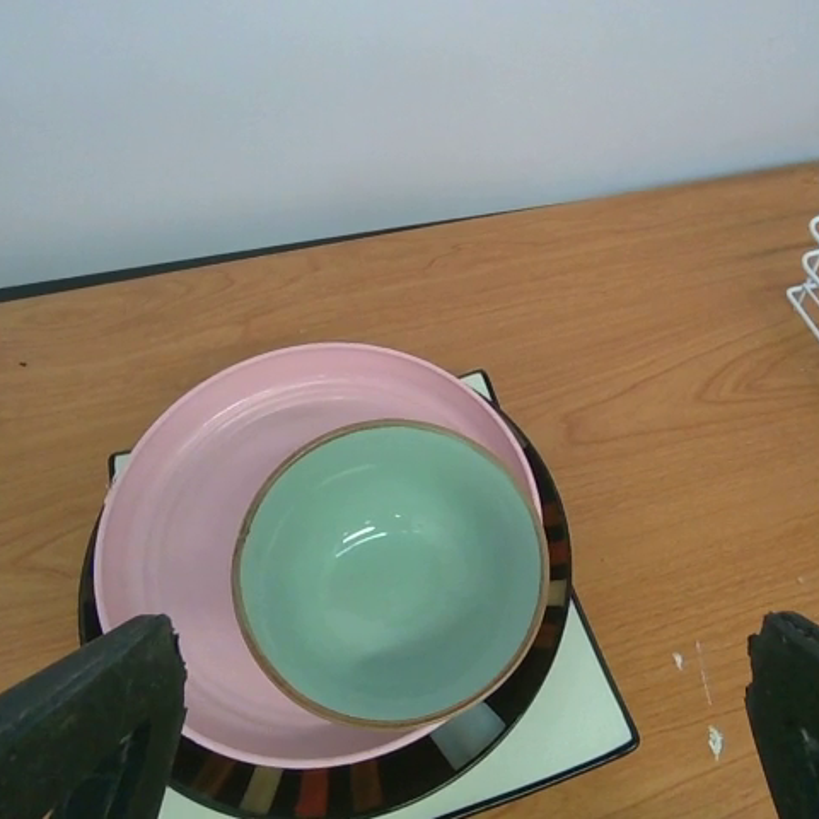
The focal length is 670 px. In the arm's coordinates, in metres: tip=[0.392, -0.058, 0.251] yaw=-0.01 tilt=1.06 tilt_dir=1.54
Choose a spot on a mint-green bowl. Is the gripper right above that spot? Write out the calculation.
Mint-green bowl: pixel (393, 570)
Where the gripper would land: (443, 816)
Error right in the picture ≈ -0.024 m
Error up in the picture ≈ 0.086 m
Picture right, in the arm's axes = (cos(yaw), sin(yaw)) = (cos(-0.01), sin(-0.01)) = (1.000, -0.010)
Picture up, in the arm's axes = (-sin(yaw), cos(yaw)) = (0.010, 1.000)
Move = error right × picture right + error up × picture up = -0.024 × (1.000, -0.010) + 0.086 × (0.010, 1.000) = (-0.023, 0.086) m
Goal = tip + move = (0.392, -0.058) + (-0.023, 0.086) = (0.369, 0.028) m
Length of the move = √((-0.023)² + 0.086²) = 0.089 m
Lined up (within 0.02 m)? 0.089 ≥ 0.02, so no
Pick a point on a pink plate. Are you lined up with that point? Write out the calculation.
Pink plate: pixel (180, 499)
Where the gripper would land: (443, 816)
Error right in the picture ≈ -0.129 m
Error up in the picture ≈ 0.126 m
Picture right, in the arm's axes = (cos(yaw), sin(yaw)) = (cos(-0.01), sin(-0.01)) = (1.000, -0.010)
Picture up, in the arm's axes = (-sin(yaw), cos(yaw)) = (0.010, 1.000)
Move = error right × picture right + error up × picture up = -0.129 × (1.000, -0.010) + 0.126 × (0.010, 1.000) = (-0.128, 0.127) m
Goal = tip + move = (0.392, -0.058) + (-0.128, 0.127) = (0.264, 0.069) m
Length of the move = √((-0.128)² + 0.127²) = 0.180 m
Lined up (within 0.02 m)? 0.180 ≥ 0.02, so no
